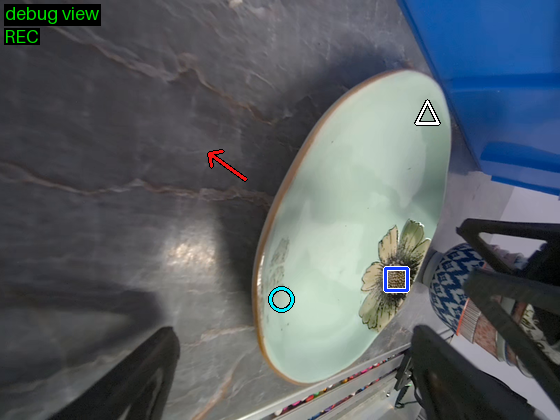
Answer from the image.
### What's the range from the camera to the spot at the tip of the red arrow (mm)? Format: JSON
{"result_mm": 97}

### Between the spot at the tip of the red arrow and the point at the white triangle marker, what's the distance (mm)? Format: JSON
{"result_mm": 139}

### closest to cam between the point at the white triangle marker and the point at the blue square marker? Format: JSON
{"result": "point at the white triangle marker"}

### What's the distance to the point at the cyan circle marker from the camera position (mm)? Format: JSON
{"result_mm": 132}

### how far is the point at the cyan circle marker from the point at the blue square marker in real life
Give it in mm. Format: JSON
{"result_mm": 134}

